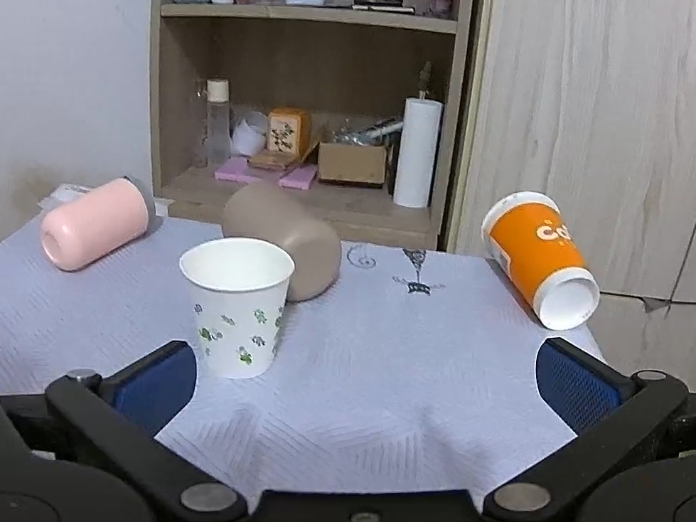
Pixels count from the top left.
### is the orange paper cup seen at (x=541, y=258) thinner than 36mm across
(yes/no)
no

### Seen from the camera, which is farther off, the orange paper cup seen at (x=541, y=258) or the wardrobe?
wardrobe

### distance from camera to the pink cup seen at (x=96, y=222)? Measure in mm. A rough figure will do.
435

